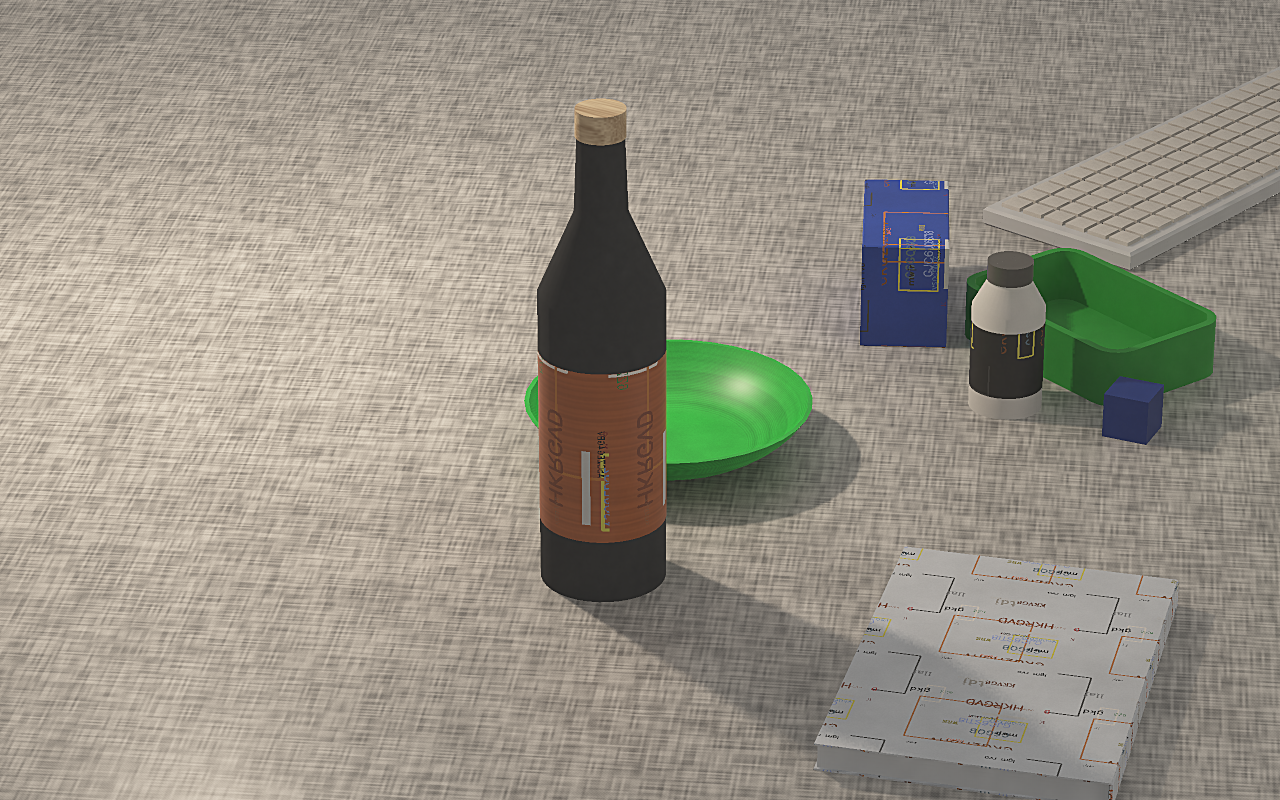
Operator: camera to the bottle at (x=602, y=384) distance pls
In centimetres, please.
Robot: approximately 236cm
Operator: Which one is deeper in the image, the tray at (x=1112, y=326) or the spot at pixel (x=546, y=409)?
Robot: the tray at (x=1112, y=326)
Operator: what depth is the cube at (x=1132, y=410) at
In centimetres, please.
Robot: approximately 260cm
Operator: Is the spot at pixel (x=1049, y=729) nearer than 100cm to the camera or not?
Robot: no
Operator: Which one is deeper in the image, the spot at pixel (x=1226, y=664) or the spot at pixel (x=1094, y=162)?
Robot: the spot at pixel (x=1094, y=162)
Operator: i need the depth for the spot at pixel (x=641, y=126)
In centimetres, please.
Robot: approximately 311cm
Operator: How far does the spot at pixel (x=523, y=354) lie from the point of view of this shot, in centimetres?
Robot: approximately 273cm
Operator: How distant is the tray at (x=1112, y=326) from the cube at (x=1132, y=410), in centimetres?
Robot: approximately 17cm
